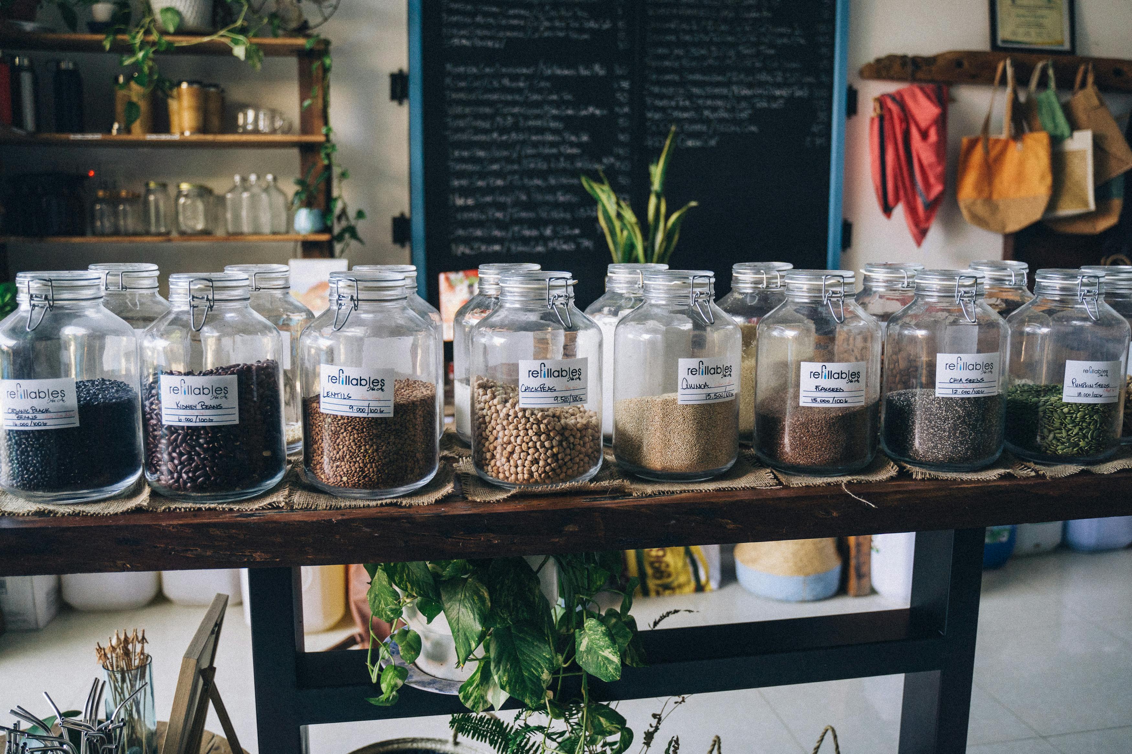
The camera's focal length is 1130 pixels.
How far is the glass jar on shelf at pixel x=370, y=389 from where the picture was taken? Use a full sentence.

From the viewpoint of this photo, the glass jar on shelf at pixel x=370, y=389 is 1.38m away.

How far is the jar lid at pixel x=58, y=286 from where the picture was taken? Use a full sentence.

From the viewpoint of this photo, the jar lid at pixel x=58, y=286 is 1.39m away.

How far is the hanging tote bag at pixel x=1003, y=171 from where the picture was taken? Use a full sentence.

From the viewpoint of this photo, the hanging tote bag at pixel x=1003, y=171 is 3.83m away.

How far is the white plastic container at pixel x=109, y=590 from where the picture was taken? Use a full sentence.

From the viewpoint of this photo, the white plastic container at pixel x=109, y=590 is 3.24m away.

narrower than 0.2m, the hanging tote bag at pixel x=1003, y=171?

No.

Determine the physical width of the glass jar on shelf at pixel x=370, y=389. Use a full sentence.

The width of the glass jar on shelf at pixel x=370, y=389 is 0.18m.

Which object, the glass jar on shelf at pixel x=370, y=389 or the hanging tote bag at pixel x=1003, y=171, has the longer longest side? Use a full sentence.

When the glass jar on shelf at pixel x=370, y=389 is compared to the hanging tote bag at pixel x=1003, y=171, the one with the greater longest dimension is the hanging tote bag.

